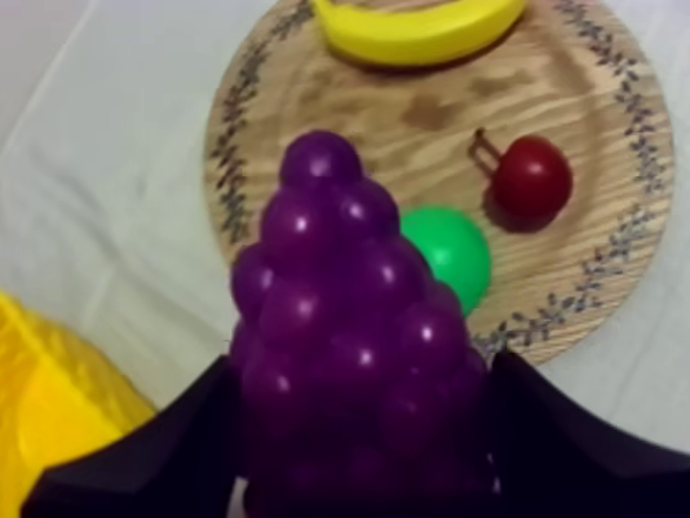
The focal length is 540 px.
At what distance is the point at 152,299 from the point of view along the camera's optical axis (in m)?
0.384

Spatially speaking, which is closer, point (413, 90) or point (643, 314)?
point (643, 314)

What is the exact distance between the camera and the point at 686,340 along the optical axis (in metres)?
0.288

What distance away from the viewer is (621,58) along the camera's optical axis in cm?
31.5

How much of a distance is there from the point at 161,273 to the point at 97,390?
0.122 m

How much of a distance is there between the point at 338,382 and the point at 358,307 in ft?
0.056

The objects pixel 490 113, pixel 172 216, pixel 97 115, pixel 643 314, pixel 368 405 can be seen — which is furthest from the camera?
pixel 97 115

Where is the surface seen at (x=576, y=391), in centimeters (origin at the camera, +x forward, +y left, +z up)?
(30.4, -14.5, -8.3)

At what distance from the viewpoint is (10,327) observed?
1.133 ft

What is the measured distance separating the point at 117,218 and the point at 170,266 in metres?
0.068

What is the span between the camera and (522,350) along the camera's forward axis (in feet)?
1.004

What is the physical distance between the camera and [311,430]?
0.112 meters

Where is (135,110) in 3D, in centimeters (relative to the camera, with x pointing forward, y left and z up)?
(41.7, 17.8, 12.6)

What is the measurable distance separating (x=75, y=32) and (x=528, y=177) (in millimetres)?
453

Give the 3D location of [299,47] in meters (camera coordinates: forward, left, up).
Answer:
(0.378, 0.034, 0.159)

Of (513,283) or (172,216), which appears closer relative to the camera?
(513,283)

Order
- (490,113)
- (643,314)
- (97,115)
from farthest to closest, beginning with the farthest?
(97,115) > (490,113) > (643,314)

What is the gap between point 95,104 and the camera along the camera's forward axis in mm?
430

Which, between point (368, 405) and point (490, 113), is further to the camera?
point (490, 113)

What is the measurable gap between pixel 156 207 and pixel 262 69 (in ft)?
0.437

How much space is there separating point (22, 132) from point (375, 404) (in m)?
0.497

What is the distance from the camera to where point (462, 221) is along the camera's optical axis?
0.284m

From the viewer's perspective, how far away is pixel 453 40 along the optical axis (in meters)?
0.326
